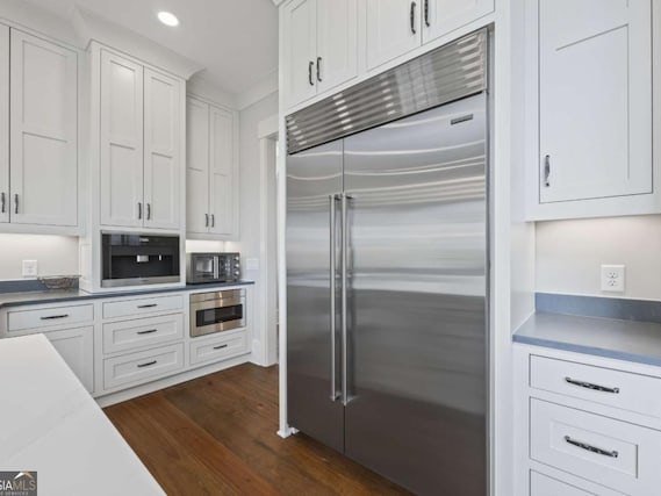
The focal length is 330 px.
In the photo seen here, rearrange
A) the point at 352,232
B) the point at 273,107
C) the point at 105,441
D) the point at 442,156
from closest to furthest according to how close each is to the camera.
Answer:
the point at 105,441
the point at 442,156
the point at 352,232
the point at 273,107

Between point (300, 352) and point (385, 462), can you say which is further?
point (300, 352)

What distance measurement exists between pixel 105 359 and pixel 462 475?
8.47ft

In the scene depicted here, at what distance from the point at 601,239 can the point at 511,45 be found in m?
1.00

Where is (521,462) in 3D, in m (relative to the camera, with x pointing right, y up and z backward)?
(0.72, -0.81, -1.22)

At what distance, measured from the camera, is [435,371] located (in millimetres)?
1408

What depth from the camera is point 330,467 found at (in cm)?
184

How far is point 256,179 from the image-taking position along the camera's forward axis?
357 centimetres

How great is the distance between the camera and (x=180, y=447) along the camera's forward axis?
2.03 m

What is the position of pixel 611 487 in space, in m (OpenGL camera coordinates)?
(0.91, -0.78, -1.05)

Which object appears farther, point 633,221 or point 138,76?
point 138,76

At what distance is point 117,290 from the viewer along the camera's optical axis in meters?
2.63

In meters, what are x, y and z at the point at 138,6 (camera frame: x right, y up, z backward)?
(-1.40, 1.76, -2.40)

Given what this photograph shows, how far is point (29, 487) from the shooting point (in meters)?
0.46

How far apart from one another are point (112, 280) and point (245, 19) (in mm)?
2297

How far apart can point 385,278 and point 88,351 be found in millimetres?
2328

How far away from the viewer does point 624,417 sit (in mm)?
1024

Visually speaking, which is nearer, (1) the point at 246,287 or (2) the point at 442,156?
(2) the point at 442,156

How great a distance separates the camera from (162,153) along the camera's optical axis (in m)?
2.97

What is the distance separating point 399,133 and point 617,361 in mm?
1190

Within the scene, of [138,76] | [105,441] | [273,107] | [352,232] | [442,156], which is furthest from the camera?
[273,107]

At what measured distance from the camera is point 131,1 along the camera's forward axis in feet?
7.72

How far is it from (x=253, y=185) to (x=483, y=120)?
9.08ft
